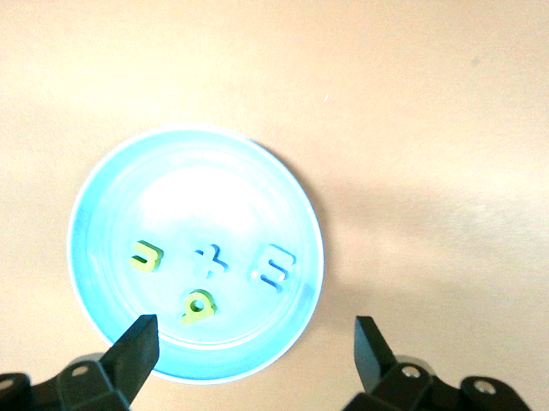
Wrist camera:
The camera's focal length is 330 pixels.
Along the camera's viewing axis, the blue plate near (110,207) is 267mm out.
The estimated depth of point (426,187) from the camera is 253mm.
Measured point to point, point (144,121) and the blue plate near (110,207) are 75mm apart.
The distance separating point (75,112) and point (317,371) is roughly 297mm.
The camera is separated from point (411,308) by 264mm.
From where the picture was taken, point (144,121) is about 271mm away.
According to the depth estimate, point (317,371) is 277mm from the camera.
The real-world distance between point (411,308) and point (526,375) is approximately 102mm.
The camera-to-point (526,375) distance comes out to 260mm.
